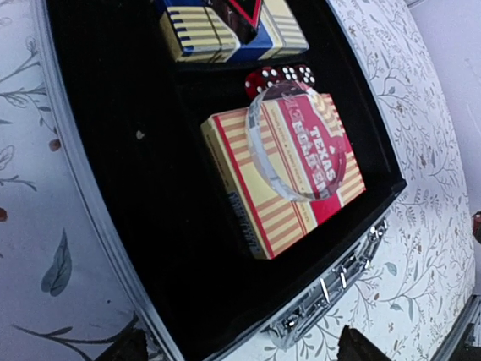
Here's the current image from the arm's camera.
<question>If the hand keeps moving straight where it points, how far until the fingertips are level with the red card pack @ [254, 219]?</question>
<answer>4.1 cm</answer>
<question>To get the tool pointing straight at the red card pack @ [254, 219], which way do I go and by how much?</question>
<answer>right 0.5 cm and up 2.9 cm</answer>
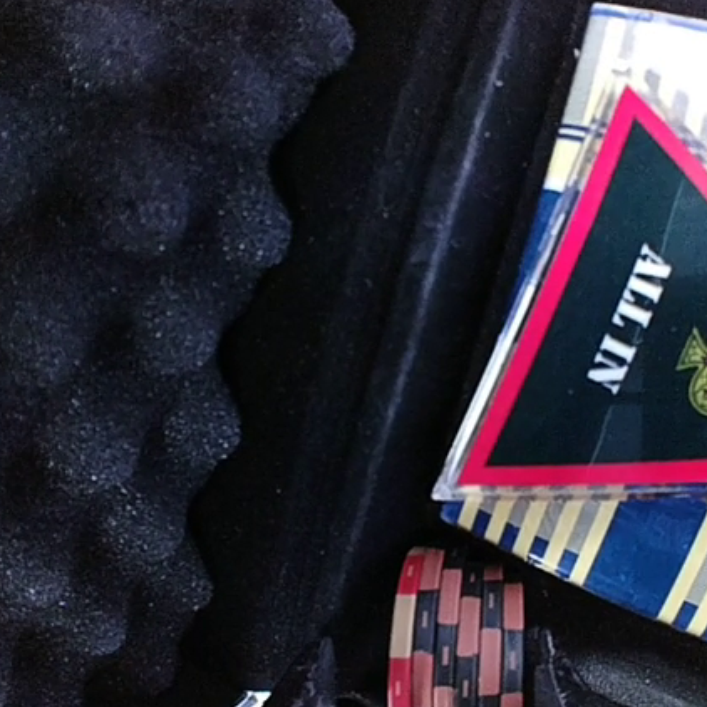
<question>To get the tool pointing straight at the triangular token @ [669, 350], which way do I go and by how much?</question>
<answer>right 3.2 cm and up 5.9 cm</answer>
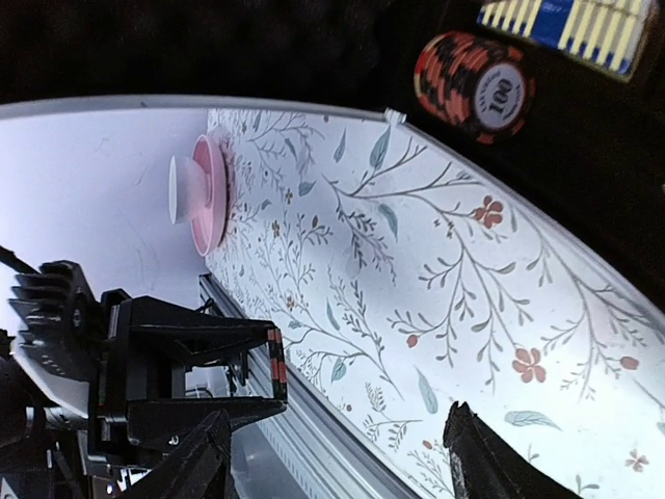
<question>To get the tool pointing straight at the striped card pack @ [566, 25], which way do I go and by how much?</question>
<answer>right 7.7 cm and up 11.8 cm</answer>
